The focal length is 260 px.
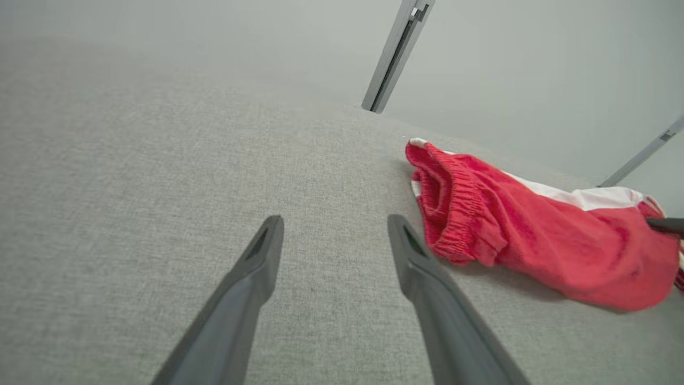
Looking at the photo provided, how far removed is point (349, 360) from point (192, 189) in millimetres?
144

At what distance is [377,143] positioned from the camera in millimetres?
304

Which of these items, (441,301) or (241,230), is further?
(241,230)

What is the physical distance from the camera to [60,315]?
108 mm

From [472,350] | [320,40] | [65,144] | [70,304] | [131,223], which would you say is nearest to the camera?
[472,350]

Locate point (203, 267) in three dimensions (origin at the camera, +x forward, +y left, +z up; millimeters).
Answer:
(142, 75, -34)

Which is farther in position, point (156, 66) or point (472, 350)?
point (156, 66)

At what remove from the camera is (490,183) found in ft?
0.73

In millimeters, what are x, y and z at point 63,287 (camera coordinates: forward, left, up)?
(115, 129, -38)

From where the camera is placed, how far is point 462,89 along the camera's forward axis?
716mm

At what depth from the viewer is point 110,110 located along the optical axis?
20.8cm

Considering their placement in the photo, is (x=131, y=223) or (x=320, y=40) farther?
(x=320, y=40)

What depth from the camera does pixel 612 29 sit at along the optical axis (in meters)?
0.62

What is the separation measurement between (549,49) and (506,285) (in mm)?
765

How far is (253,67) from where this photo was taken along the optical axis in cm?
63.5

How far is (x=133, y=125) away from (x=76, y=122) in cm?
3.8

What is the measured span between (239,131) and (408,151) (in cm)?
15.9

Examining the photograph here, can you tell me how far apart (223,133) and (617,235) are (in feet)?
1.22

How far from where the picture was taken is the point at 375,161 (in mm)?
271

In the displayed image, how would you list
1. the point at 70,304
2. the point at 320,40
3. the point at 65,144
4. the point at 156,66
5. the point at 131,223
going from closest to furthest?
the point at 70,304 < the point at 131,223 < the point at 65,144 < the point at 156,66 < the point at 320,40

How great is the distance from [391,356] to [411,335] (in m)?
0.02

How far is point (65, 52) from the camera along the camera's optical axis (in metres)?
0.26

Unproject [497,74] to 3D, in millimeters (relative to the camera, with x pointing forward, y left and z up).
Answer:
(691, -417, 351)
